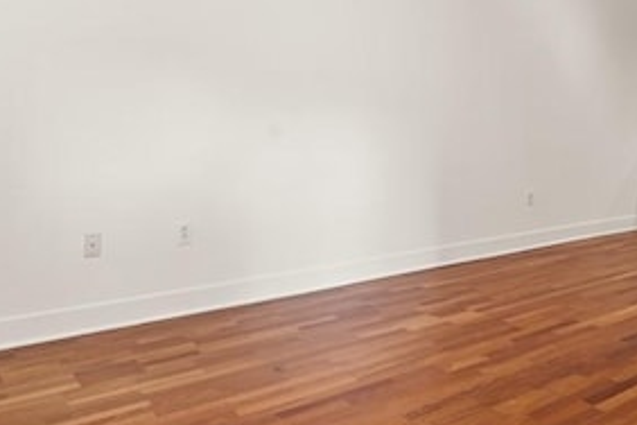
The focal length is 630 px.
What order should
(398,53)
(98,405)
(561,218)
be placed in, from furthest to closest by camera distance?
(561,218) > (398,53) > (98,405)

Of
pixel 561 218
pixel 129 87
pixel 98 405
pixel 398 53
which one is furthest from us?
pixel 561 218

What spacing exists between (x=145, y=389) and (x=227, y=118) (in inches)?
61.4

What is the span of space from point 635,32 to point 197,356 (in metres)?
5.08

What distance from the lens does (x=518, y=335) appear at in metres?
3.23

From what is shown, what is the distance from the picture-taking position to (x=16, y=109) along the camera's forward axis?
11.0 ft

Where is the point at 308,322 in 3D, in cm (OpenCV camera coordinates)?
(-2, 57, 362)

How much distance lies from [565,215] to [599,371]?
2963 mm

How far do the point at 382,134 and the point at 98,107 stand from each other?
5.79 ft

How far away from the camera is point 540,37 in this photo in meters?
5.06

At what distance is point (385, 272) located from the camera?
4496 millimetres

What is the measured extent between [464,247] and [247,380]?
2415 millimetres

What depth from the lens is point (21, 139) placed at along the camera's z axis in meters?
3.38

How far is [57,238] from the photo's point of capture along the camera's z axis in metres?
3.51

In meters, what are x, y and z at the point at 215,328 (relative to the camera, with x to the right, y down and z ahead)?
(-0.49, 0.58, 3.61)

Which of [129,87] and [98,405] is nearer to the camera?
[98,405]

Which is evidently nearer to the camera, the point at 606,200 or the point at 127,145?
the point at 127,145

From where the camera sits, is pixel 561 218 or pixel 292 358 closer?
pixel 292 358

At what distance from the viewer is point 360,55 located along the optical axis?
13.8ft

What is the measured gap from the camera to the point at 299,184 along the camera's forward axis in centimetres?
412

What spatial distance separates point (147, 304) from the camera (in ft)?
12.4

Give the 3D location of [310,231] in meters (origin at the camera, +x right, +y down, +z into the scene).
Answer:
(-0.02, 0.10, 4.20)

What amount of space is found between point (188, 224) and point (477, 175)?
2.23 metres
